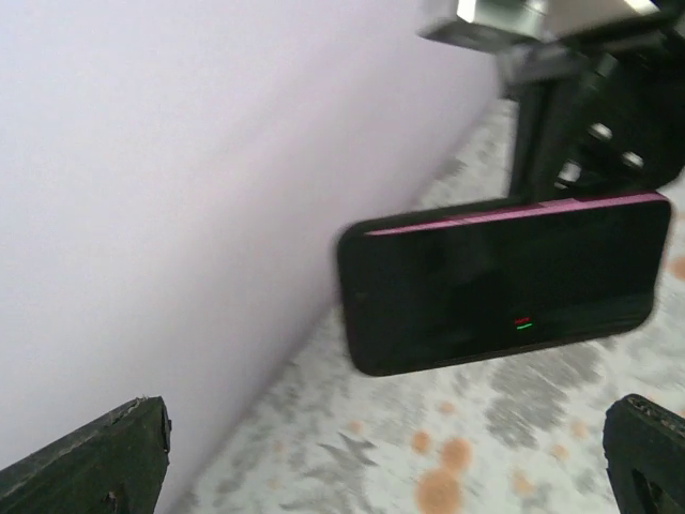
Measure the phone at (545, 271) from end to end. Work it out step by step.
Actual size: about 14.3 cm
Endpoints: (342, 303), (661, 254)
Apparent size = sqrt((661 - 342)^2 + (303 - 254)^2) = 323 px
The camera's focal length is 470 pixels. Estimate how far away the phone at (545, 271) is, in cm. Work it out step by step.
Distance from the camera = focal length * actual size / apparent size = 470 * 14.3 / 323 = 20.8 cm
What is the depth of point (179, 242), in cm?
46.9
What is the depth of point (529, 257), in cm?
19.7
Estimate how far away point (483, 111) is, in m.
0.83
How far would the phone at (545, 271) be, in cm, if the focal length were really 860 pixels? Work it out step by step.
Distance from the camera = focal length * actual size / apparent size = 860 * 14.3 / 323 = 38.1 cm
